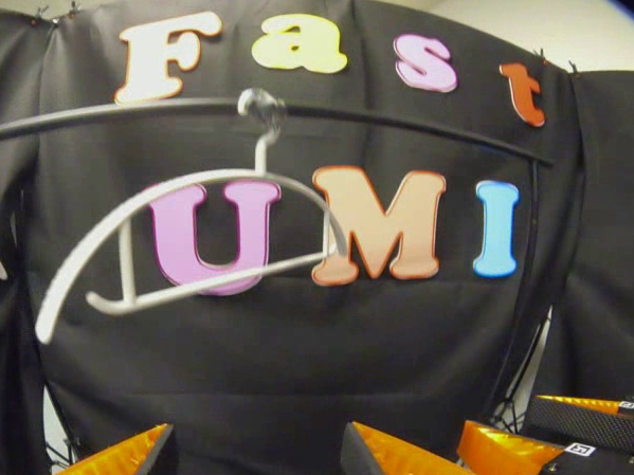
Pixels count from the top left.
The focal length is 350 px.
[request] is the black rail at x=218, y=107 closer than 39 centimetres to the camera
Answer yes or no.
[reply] yes
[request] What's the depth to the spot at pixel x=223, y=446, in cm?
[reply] About 69.4 centimetres from the camera.
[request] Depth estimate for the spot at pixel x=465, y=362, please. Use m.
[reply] Estimated at 0.792 metres.
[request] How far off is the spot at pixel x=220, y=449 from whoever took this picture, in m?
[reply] Roughly 0.692 metres from the viewpoint.
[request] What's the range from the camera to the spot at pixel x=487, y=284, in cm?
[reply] 80.7 centimetres.
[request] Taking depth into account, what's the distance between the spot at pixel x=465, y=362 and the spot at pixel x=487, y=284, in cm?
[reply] It's about 24.1 centimetres.
